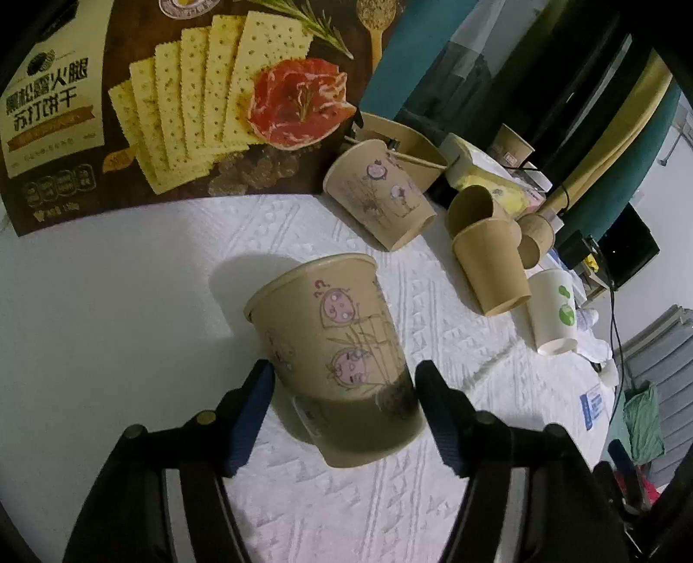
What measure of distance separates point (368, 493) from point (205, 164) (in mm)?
251

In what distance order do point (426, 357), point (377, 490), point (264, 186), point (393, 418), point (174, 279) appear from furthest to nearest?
point (264, 186)
point (426, 357)
point (174, 279)
point (377, 490)
point (393, 418)

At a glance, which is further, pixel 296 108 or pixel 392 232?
pixel 392 232

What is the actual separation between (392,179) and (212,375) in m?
0.190

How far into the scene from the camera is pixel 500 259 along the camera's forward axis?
211 millimetres

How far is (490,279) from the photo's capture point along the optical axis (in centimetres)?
21.6

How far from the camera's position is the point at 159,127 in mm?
122

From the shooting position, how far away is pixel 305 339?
3.94 inches

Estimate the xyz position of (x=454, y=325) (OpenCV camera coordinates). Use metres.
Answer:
(0.097, 0.027, 0.217)

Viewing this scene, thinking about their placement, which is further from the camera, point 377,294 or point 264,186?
point 264,186

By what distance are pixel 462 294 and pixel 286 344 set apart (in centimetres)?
20.0

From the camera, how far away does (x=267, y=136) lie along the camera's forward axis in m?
0.172

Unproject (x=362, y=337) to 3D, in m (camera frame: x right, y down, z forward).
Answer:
(0.007, 0.016, 0.102)

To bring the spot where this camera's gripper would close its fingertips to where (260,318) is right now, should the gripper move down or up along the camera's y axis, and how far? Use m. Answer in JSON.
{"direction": "up", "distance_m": 0.025}

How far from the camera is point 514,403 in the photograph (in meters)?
0.193

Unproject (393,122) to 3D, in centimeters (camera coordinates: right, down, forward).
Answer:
(6.9, -23.8, 30.8)

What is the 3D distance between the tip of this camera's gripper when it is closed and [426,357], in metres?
0.086

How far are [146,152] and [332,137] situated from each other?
0.150 m

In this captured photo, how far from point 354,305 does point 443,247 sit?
20.9 cm

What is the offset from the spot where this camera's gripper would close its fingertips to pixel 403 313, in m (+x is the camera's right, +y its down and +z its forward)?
(0.047, -0.020, 0.073)

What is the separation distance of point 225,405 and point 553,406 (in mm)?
319

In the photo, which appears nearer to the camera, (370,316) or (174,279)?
(370,316)

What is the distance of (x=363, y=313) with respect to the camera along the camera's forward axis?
0.104 m

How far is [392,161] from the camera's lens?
20.3 cm

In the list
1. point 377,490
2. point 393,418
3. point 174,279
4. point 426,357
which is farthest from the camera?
point 426,357

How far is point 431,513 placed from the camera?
0.121 metres

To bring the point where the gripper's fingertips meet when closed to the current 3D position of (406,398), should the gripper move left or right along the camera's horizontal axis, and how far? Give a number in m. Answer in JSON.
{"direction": "right", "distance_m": 0.027}
